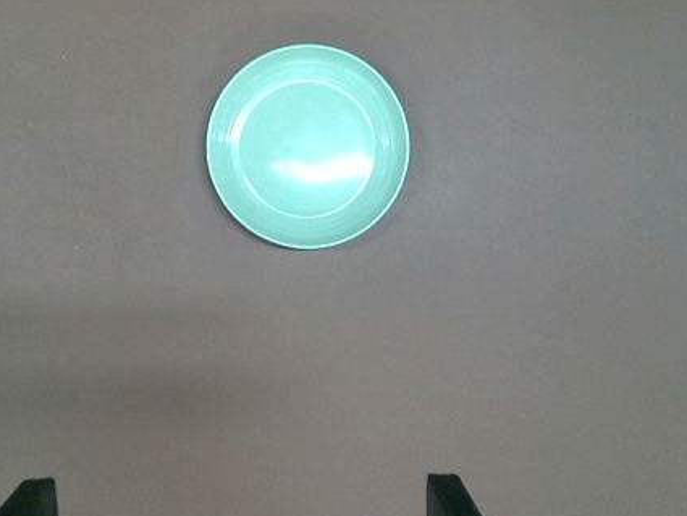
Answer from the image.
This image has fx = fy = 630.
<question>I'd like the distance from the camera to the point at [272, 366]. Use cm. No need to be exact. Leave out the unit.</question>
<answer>64</answer>
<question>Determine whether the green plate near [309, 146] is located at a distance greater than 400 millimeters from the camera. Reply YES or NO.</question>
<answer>YES</answer>
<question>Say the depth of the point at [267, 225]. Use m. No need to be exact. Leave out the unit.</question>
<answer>0.62</answer>
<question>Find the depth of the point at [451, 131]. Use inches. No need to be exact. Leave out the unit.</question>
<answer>25</answer>
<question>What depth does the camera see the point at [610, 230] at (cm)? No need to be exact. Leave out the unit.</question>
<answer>67</answer>
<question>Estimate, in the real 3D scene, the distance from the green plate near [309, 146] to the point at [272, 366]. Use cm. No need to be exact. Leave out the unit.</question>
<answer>23</answer>
